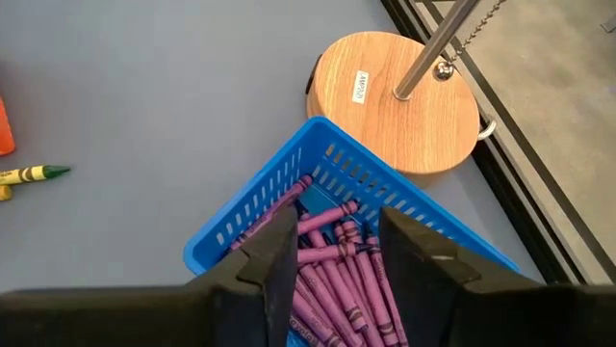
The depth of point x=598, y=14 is 2231 millimetres.
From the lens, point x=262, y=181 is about 169 millimetres away.
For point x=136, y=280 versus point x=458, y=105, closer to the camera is point x=136, y=280.
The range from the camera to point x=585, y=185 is 1476 millimetres.
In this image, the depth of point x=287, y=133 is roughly 249 millimetres.
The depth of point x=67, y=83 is 227 millimetres.
